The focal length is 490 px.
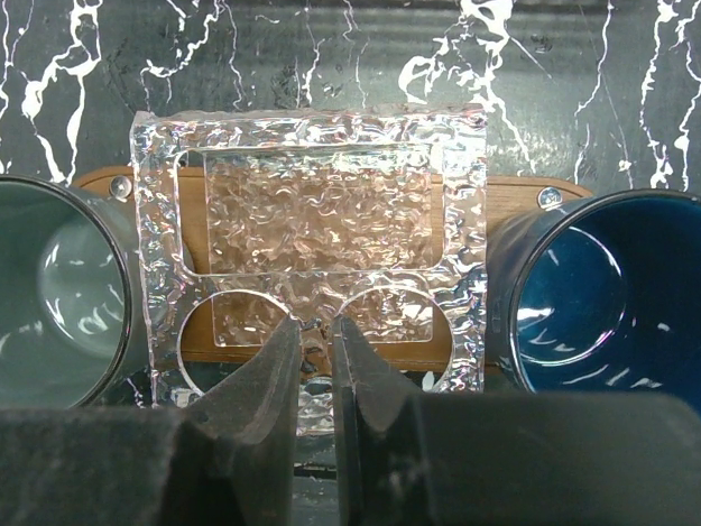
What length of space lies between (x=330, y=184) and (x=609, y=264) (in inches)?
6.48

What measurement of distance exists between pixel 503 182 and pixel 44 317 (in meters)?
0.238

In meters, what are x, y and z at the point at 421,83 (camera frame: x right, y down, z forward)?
(0.038, -0.098, 0.268)

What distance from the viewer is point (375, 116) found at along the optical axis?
0.137 meters

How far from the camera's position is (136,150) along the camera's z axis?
133 mm

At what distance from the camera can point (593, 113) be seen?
0.270 m

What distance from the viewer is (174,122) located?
13.3 cm

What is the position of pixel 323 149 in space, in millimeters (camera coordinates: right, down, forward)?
(-8, -32, 139)

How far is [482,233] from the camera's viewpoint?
141mm

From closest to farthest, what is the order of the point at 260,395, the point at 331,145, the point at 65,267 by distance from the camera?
1. the point at 260,395
2. the point at 331,145
3. the point at 65,267

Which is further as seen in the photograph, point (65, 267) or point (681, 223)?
point (65, 267)

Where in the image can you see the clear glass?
(319, 217)

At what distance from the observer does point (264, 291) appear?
0.141 meters

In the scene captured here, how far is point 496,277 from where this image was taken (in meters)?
0.182

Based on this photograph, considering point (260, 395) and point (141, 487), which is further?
point (260, 395)

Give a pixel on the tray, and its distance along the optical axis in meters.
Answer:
[515, 194], 0.248 meters

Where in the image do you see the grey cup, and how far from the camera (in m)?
[5,289], 0.210 m

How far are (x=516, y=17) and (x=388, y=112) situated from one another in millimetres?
175

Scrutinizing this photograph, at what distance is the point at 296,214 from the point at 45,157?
0.211 meters

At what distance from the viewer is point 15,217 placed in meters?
0.191
